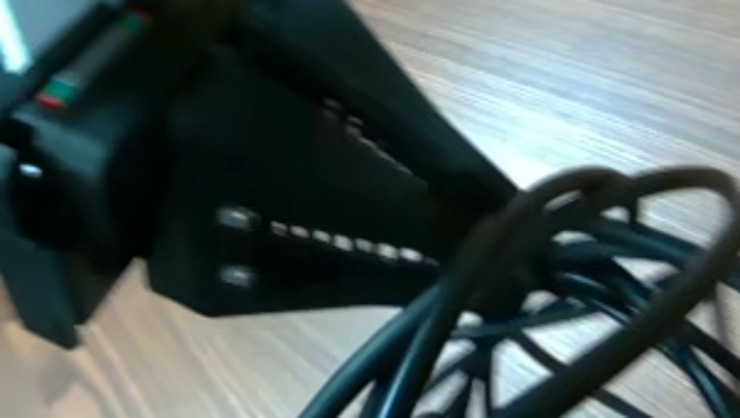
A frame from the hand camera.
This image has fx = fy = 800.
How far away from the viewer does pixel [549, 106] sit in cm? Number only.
50.1

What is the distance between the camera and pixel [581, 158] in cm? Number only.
47.3

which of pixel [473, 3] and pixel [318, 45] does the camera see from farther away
pixel [473, 3]

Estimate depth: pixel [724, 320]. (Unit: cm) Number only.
39.1

